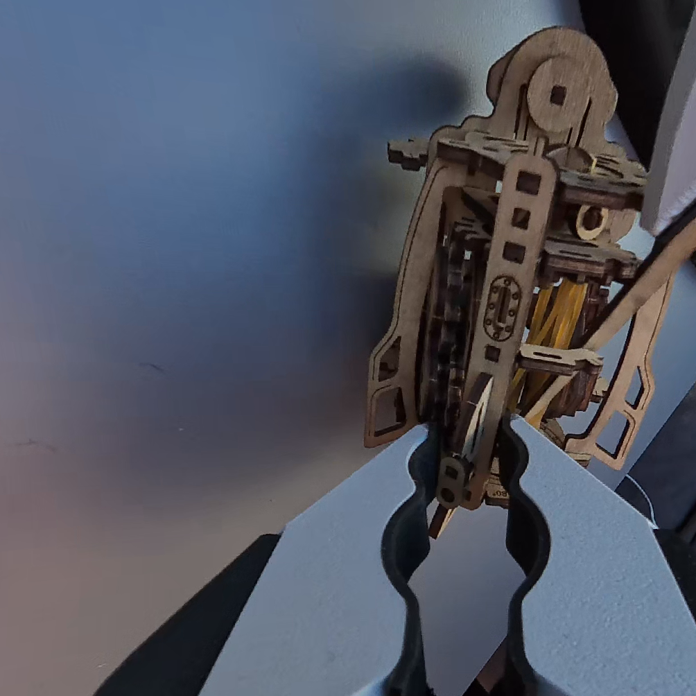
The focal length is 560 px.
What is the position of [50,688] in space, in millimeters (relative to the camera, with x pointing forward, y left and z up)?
(174, 88, -106)

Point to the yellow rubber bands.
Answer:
[554, 313]

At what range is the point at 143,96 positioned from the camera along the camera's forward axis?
0.149m

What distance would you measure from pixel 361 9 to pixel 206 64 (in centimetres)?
4.0

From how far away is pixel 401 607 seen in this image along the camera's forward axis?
75 millimetres

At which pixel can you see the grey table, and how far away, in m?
[61,170], 0.147 m

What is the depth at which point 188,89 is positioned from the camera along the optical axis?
15.2 cm

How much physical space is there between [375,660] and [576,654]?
26mm

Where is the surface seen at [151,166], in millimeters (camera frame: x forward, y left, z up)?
(153, 40, 37)

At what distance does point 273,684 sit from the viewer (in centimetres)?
6.6

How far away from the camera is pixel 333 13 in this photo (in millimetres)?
158

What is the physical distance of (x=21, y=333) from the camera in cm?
15.2

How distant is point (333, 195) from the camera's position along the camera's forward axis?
16.9 centimetres

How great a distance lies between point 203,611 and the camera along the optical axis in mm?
81

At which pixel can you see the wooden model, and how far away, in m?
(511, 270), 0.109 m
